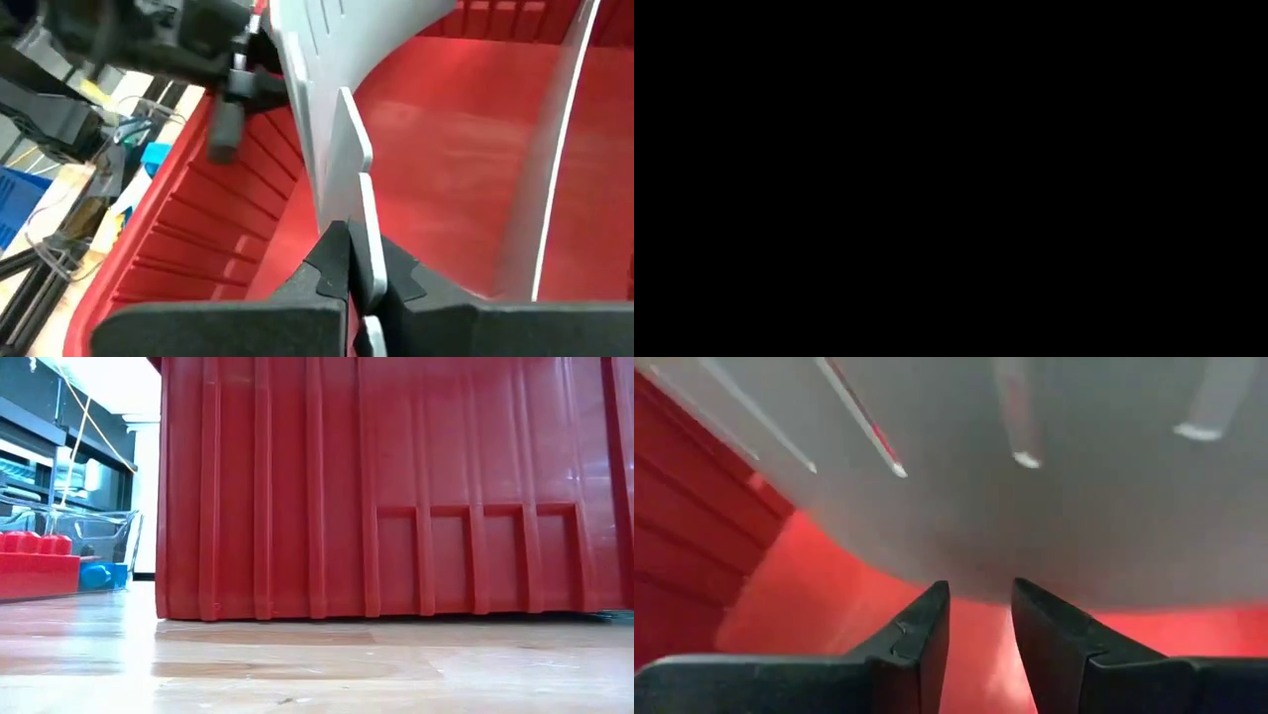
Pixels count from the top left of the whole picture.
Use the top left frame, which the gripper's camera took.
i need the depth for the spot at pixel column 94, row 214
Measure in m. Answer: 0.525 metres.
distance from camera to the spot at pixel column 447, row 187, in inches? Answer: 12.3 inches.
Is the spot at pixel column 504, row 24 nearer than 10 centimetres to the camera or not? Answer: Nope.
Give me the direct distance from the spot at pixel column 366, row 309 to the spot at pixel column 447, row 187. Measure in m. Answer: 0.264 metres.
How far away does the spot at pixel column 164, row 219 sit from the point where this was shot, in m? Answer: 0.244 metres.
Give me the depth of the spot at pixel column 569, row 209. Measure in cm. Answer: 26.8 centimetres.
